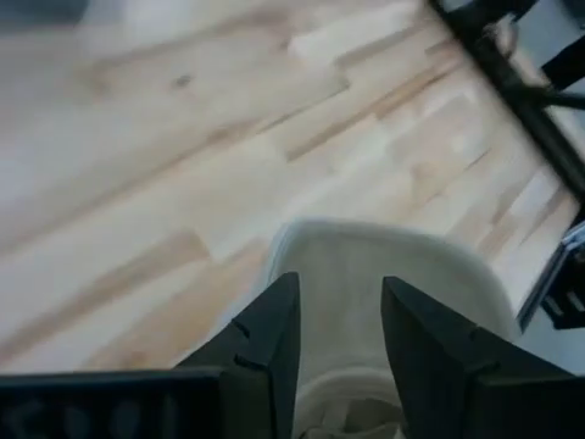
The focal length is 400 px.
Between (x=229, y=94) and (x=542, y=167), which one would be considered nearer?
(x=229, y=94)

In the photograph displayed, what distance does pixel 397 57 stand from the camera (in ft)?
1.874

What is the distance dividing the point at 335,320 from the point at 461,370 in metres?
0.161

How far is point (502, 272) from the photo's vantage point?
51.9 centimetres

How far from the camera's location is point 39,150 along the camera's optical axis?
325 millimetres

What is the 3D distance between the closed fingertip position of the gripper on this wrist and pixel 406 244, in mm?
129

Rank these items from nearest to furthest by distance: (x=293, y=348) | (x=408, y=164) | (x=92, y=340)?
(x=293, y=348), (x=92, y=340), (x=408, y=164)

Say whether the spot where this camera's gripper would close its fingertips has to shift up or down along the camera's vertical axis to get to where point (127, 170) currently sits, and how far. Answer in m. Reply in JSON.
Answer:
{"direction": "up", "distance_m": 0.064}

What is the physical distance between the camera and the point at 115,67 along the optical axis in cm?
37.7

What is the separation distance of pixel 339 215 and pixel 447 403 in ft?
1.209

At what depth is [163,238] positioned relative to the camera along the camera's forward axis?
344 mm

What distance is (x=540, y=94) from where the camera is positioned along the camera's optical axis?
24.28 inches

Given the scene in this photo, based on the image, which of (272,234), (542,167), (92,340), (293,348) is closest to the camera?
(293,348)

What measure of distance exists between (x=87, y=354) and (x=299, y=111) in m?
0.319

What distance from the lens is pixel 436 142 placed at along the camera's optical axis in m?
0.547

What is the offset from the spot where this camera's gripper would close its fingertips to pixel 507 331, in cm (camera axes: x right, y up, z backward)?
(10.1, -4.0, -9.8)

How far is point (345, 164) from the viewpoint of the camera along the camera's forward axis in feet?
1.510

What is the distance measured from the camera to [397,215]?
47.0 cm

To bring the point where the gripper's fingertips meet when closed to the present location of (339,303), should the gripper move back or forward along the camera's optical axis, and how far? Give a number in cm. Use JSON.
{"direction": "forward", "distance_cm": 11.2}

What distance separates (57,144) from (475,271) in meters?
0.331

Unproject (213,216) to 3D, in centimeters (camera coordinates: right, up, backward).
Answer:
(-7.2, 0.3, -36.9)

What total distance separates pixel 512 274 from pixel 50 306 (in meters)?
0.533

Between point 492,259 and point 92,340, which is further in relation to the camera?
point 492,259

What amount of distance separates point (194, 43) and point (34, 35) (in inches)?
5.61

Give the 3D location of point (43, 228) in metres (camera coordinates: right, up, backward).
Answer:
(-0.189, -0.007, -0.307)

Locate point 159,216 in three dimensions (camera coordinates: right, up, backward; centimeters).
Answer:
(-11.5, 0.2, -34.8)
